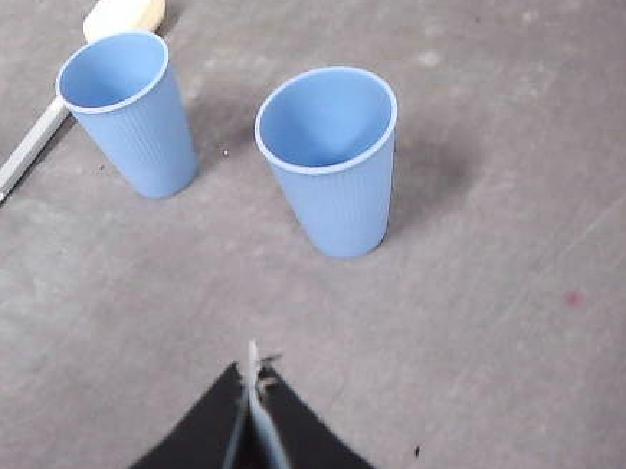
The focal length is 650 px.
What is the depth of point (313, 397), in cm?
39.5
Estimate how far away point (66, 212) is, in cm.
53.7
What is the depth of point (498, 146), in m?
0.47
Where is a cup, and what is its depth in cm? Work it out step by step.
Location: (117, 84)
Edges: (103, 38), (145, 195)
Apparent size = √((145 − 103)² + (195 − 38)²) = 163 px
True size ≈ 12.0 cm
Distance = focal length × true size / apparent size = 650 × 12.0 / 163 = 47.9 cm
